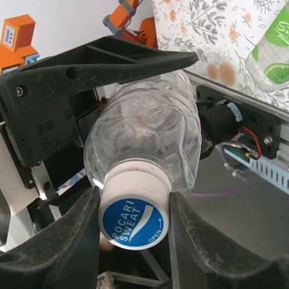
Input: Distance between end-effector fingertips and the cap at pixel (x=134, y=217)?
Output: About 2.6 cm
